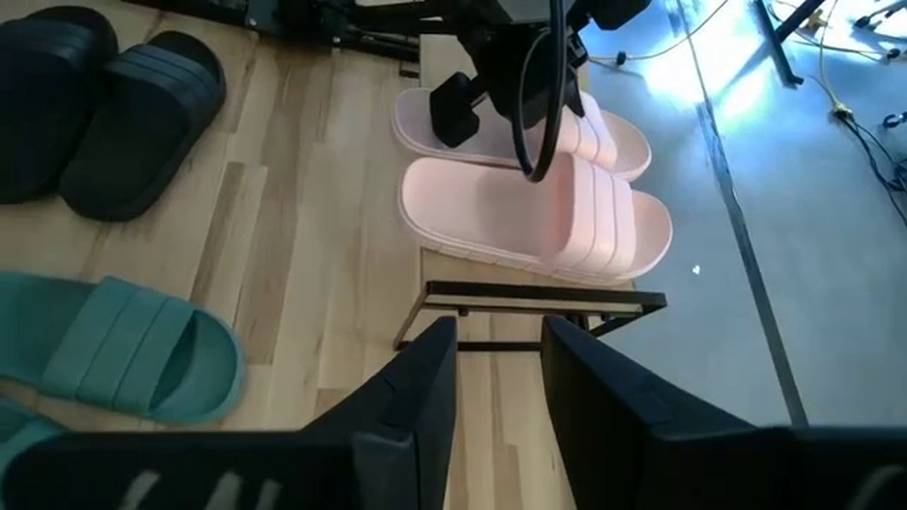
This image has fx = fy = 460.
How far off is the strap at x=139, y=383 from whoever took this picture? In cm, please. Return JSON.
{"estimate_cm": 36.5}
So is the sage green slide at x=115, y=346 closer to the fingertips, or the pink slide at x=571, y=227? Return JSON.
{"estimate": "pink slide"}
To line the hand up with the strap at x=139, y=383, how far left or right, and how far up or down? In cm, please. Return JSON. Count right and down as positive.
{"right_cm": -27.1, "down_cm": 16.8}
